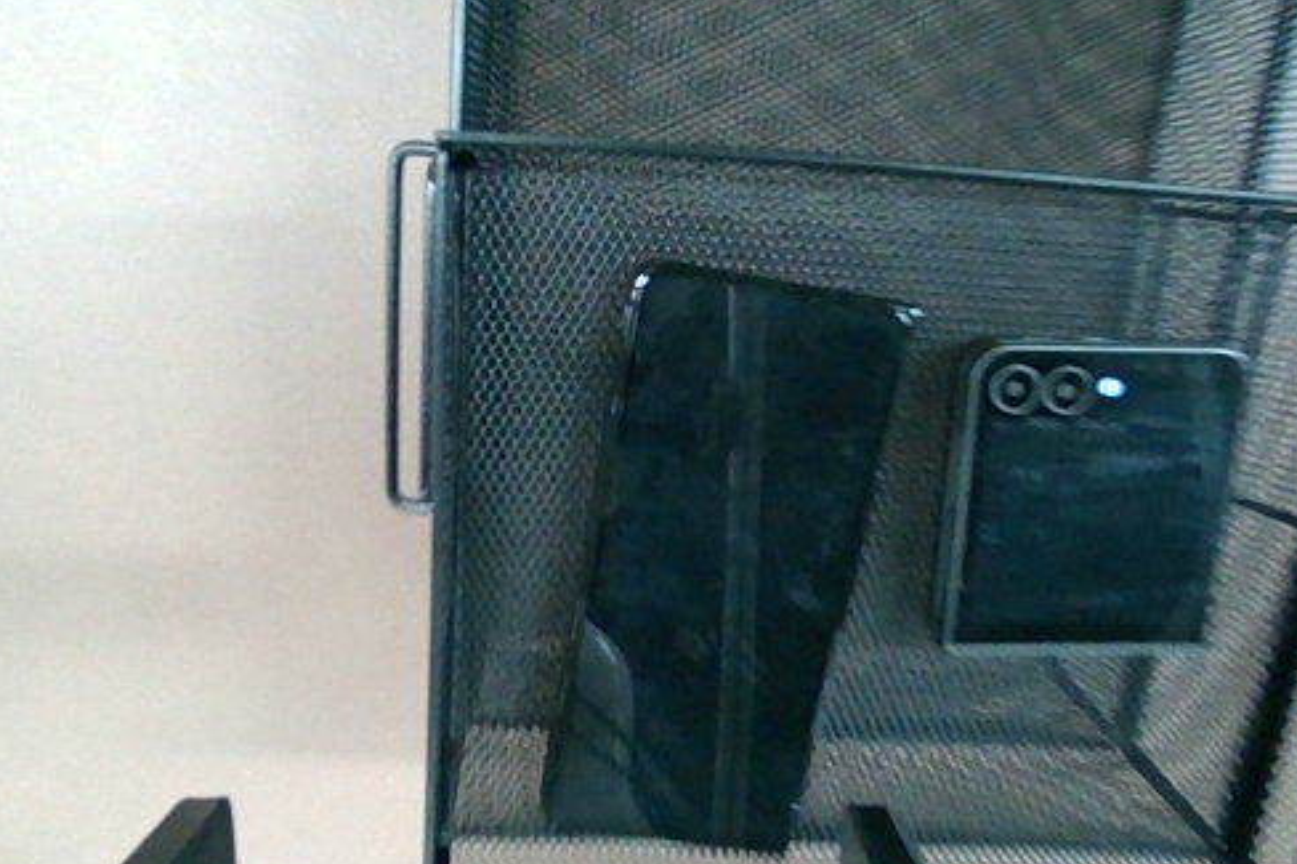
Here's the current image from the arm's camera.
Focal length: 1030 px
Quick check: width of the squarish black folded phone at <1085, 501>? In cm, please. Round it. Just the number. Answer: 7
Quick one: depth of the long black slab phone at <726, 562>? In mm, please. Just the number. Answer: 262
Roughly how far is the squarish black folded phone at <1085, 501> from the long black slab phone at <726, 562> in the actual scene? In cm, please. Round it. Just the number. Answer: 9
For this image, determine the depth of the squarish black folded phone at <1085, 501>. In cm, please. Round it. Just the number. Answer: 26
